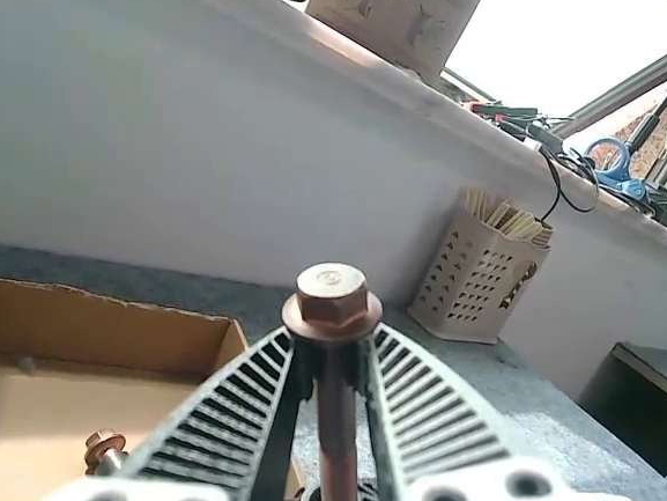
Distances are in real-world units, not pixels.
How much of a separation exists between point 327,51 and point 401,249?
0.28 metres

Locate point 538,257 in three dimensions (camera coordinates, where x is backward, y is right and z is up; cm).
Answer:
(-62.5, 24.7, -0.8)

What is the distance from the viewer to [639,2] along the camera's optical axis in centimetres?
76.3

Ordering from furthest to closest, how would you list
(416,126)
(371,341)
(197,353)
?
(416,126), (197,353), (371,341)

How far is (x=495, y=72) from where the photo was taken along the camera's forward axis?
89.7 centimetres

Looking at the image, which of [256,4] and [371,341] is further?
[256,4]

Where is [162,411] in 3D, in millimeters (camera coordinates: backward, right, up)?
(-336, -109, -102)

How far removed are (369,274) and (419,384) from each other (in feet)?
1.76

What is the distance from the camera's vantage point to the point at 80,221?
1.473 feet

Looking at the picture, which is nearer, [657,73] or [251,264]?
[251,264]

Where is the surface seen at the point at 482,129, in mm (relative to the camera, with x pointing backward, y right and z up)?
(-552, 159, 129)

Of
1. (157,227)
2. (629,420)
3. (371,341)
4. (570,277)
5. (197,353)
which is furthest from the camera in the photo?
(629,420)

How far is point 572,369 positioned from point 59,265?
2.777 feet

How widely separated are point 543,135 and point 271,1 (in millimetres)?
359

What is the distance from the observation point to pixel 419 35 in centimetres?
51.3

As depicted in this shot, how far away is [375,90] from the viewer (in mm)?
489

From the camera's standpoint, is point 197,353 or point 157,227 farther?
point 157,227

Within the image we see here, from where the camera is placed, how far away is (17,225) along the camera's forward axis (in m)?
0.43

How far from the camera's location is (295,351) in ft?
0.38

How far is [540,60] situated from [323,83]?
1.829 feet

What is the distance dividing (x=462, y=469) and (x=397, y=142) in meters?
0.50

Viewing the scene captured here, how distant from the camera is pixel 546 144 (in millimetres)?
610

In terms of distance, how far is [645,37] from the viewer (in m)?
0.81
